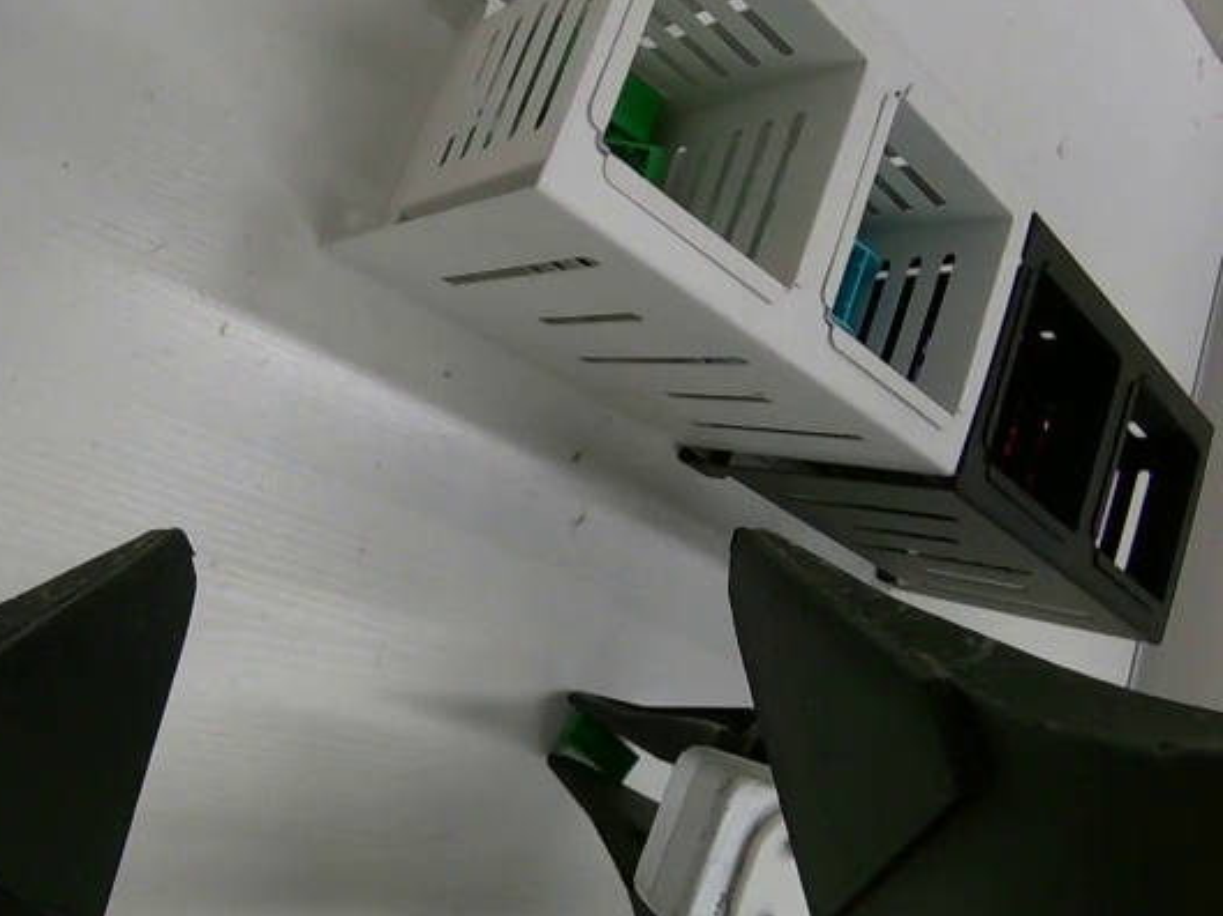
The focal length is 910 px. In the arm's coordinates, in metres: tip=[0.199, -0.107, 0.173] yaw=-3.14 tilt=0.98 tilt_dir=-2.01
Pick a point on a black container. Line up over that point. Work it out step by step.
Black container: at (1062, 519)
Spot straight below the gripper: (188, 484)
Offset right in the image ≈ 0.301 m
Offset up in the image ≈ -0.020 m
Image right, in the arm's axes = (cos(yaw), sin(yaw)) = (cos(-3.14), sin(-3.14)) = (-1.000, -0.002)
Image up, in the arm's axes = (-sin(yaw), cos(yaw)) = (0.002, -1.000)
Move = offset right × image right + offset up × image up = 0.301 × (-1.000, -0.002) + (-0.020) × (0.002, -1.000) = (-0.301, 0.019) m
Target = tip + move = (0.199, -0.107) + (-0.301, 0.019) = (-0.102, -0.088) m
Length of the move = √((-0.301)² + 0.019²) = 0.302 m
Lined up to begin with (within 0.02 m)? 0.302 ≥ 0.02, so no
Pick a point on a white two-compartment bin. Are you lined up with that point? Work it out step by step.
White two-compartment bin: at (680, 297)
Spot straight below the gripper: (188, 484)
Offset right in the image ≈ 0.094 m
Offset up in the image ≈ 0.052 m
Image right, in the arm's axes = (cos(yaw), sin(yaw)) = (cos(-3.14), sin(-3.14)) = (-1.000, -0.002)
Image up, in the arm's axes = (-sin(yaw), cos(yaw)) = (0.002, -1.000)
Move = offset right × image right + offset up × image up = 0.094 × (-1.000, -0.002) + 0.052 × (0.002, -1.000) = (-0.094, -0.052) m
Target = tip + move = (0.199, -0.107) + (-0.094, -0.052) = (0.105, -0.159) m
Length of the move = √((-0.094)² + (-0.052)²) = 0.107 m
Lined up (within 0.02 m)? 0.107 ≥ 0.02, so no
